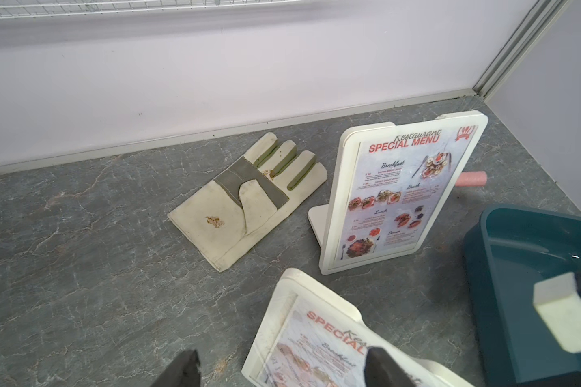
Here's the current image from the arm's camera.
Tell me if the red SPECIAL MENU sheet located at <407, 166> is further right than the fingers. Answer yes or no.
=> yes
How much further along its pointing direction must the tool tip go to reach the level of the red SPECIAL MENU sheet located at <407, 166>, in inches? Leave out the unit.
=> 9.3
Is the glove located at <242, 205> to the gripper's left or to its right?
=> left
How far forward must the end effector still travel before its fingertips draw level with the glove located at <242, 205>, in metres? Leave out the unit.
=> 0.348
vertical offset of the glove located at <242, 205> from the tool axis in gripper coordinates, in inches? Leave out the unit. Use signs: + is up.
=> -4.3
